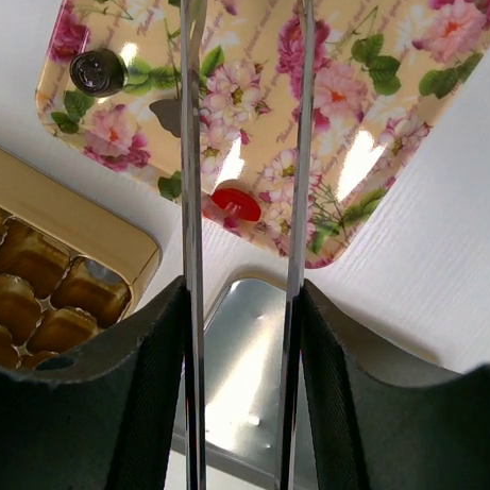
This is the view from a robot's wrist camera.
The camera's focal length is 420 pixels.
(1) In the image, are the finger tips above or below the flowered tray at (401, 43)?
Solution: In the image, the finger tips are below the flowered tray at (401, 43).
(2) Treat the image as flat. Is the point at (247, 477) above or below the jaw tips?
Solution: In the image, the point at (247, 477) is below the jaw tips.
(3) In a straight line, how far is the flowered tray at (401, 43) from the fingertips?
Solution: About 172 mm straight-line.
